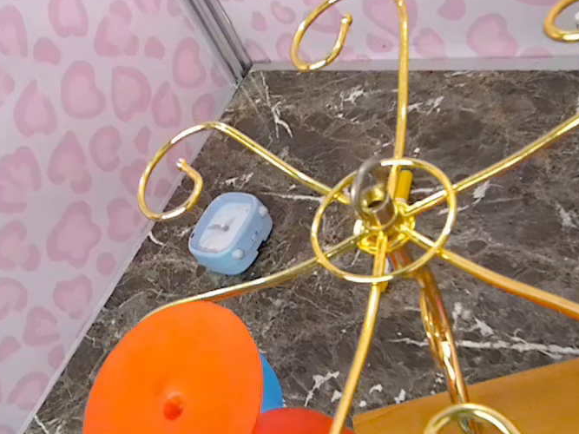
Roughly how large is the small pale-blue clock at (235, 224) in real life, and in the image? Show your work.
True span ≈ 9.8 cm
Edges: (208, 268), (253, 196)
Span in the image = √((253 − 208)² + (268 − 196)²) = 85 px
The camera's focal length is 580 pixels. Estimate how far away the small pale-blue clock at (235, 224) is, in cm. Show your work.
Distance = focal length × true span ÷ span in the image = 580 × 9.8 ÷ 85 = 66.9 cm
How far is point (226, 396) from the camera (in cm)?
19.9
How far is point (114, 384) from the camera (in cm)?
22.6
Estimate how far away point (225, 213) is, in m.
0.720
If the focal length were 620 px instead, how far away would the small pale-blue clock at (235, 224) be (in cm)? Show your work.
Distance = focal length × true span ÷ span in the image = 620 × 9.8 ÷ 85 = 71.5 cm
